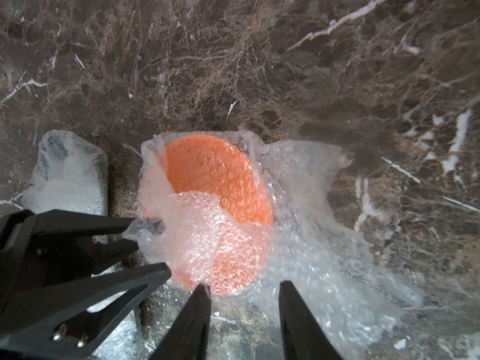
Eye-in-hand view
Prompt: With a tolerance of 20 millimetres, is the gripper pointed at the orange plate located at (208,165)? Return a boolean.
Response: False

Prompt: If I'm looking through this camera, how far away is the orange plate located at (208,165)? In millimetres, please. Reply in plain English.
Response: The distance from the camera to the orange plate located at (208,165) comes out to 188 millimetres.

